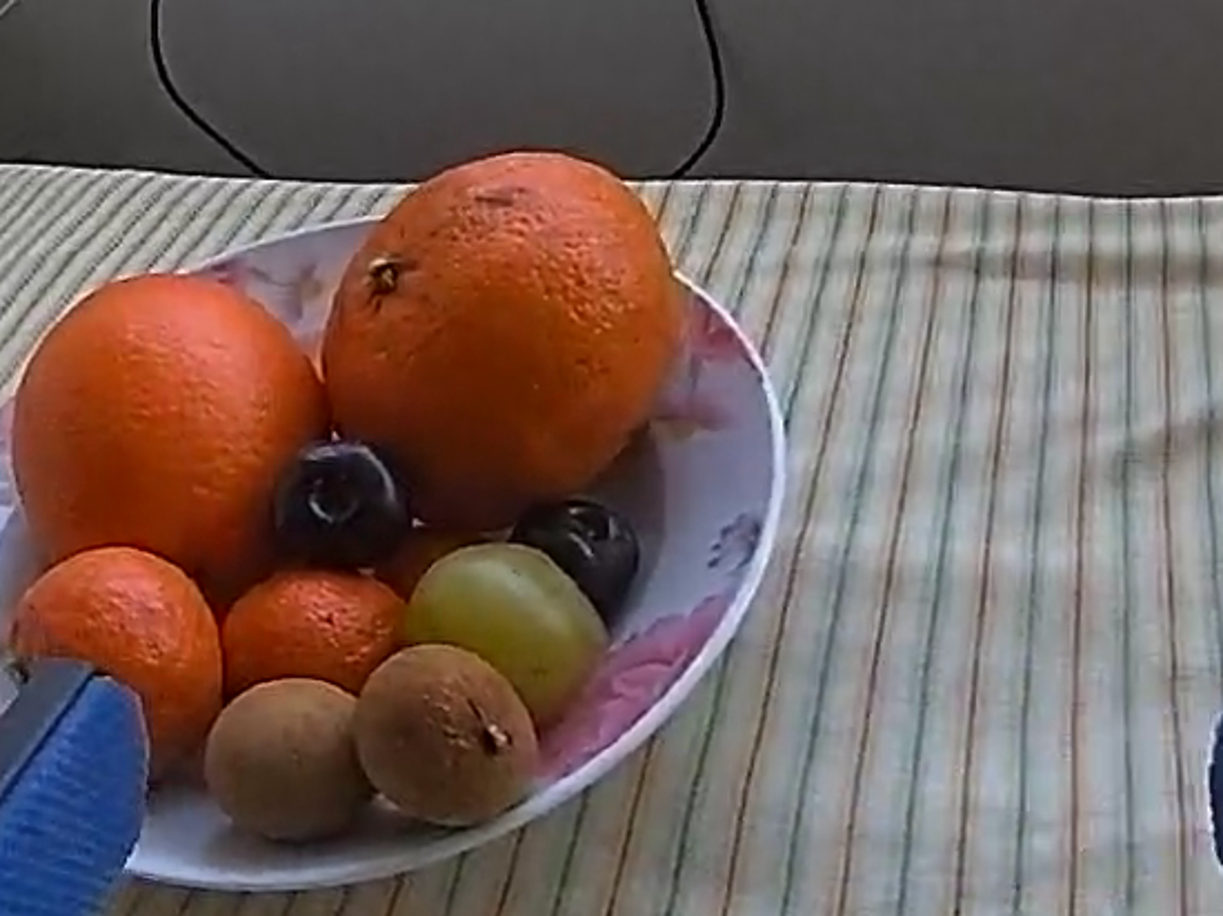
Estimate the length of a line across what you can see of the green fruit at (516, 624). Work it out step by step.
True size ~ 3.0 cm
Opposite edges: (428, 571), (590, 669)
Size in pixels = sqrt((590 - 428)**2 + (669 - 571)**2) = 189 px
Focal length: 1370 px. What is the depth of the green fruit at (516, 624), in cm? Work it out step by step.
Distance = focal length * true size / size in pixels = 1370 * 3.0 / 189 = 21.7 cm
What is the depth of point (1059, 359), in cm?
30.7
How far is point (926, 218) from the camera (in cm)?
35.6
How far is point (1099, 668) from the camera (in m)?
0.238
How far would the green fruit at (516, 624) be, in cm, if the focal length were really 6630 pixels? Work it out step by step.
Distance = focal length * true size / size in pixels = 6630 * 3.0 / 189 = 105.2 cm
